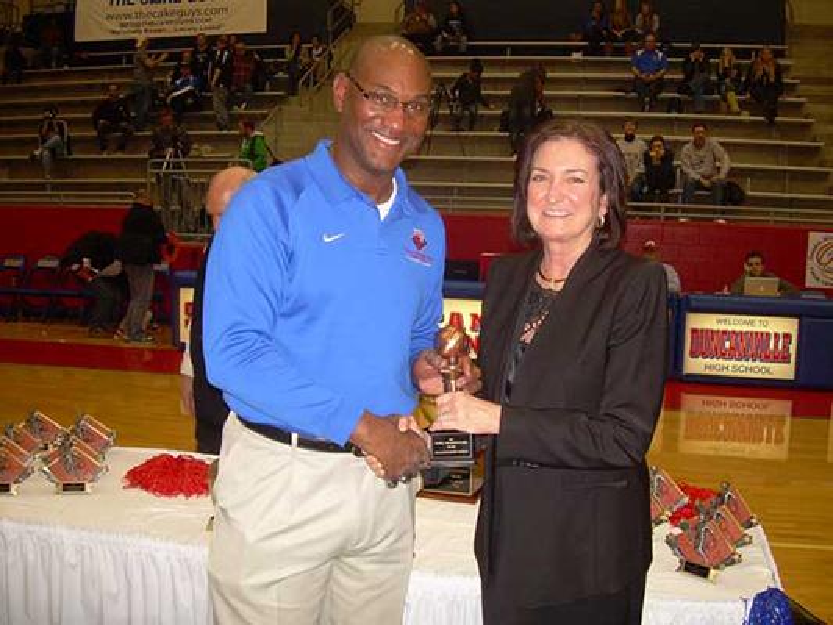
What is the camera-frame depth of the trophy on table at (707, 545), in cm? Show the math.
Edge pixels: (678, 567), (729, 539)
True size across the view ≈ 16.7 cm
Apparent size = sqrt((729 - 678)^2 + (567 - 539)^2) = 58 px
Focal length ≈ 880 px
Depth = focal length * true size / apparent size = 880 * 16.7 / 58 = 253.4 cm
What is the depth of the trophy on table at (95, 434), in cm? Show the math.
Edge pixels: (77, 418), (111, 448)
True size across the view ≈ 17.1 cm
Apparent size = sqrt((111 - 77)^2 + (448 - 418)^2) = 45 px
Depth = focal length * true size / apparent size = 880 * 17.1 / 45 = 334.4 cm
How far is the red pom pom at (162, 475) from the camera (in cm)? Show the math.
Edge pixels: (124, 476), (211, 476)
True size across the view ≈ 30.9 cm
Apparent size = 211 - 124 = 87 px
Depth = focal length * true size / apparent size = 880 * 30.9 / 87 = 312.6 cm
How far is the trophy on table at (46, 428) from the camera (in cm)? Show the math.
Edge pixels: (31, 411), (59, 442)
True size across the view ≈ 16.1 cm
Apparent size = sqrt((59 - 31)^2 + (442 - 411)^2) = 42 px
Depth = focal length * true size / apparent size = 880 * 16.1 / 42 = 337.3 cm
